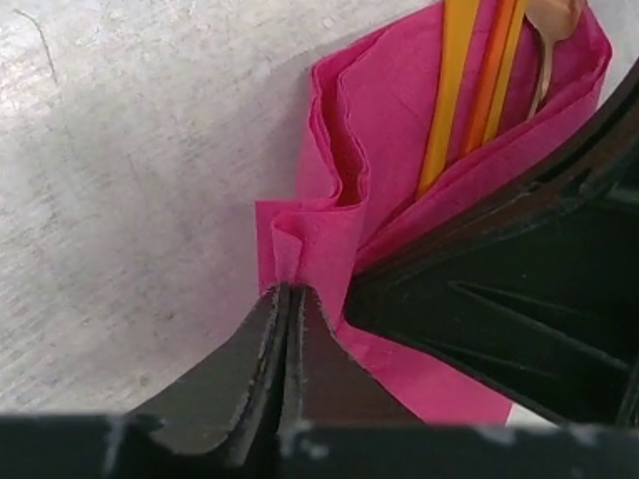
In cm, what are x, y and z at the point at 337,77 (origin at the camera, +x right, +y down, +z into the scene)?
(0.6, -4.9, 19.7)

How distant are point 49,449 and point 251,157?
0.168 m

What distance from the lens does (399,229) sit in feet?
0.685

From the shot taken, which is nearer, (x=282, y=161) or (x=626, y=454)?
(x=626, y=454)

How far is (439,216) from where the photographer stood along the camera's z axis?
0.210 metres

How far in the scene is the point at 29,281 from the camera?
177 mm

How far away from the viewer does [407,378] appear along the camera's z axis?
22.2 centimetres

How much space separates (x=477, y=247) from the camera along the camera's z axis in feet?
0.533

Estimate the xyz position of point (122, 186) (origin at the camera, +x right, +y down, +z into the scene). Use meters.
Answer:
(-0.055, -0.015, 0.183)

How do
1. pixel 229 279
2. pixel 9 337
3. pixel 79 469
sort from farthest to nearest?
1. pixel 229 279
2. pixel 9 337
3. pixel 79 469

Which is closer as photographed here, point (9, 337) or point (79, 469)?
point (79, 469)

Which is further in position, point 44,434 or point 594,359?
point 594,359

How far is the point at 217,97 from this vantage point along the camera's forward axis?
0.190 meters

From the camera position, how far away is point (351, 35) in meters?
0.203

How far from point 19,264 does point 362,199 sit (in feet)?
0.311

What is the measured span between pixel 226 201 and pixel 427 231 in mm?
60

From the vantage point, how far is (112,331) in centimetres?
18.8

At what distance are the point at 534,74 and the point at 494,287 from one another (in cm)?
9.8

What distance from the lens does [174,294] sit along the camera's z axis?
193mm

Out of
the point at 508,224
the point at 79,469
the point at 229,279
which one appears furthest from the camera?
the point at 229,279

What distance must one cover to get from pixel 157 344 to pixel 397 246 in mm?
80

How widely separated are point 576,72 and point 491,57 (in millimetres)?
39

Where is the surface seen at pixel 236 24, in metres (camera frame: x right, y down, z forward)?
(-0.024, -0.063, 0.189)
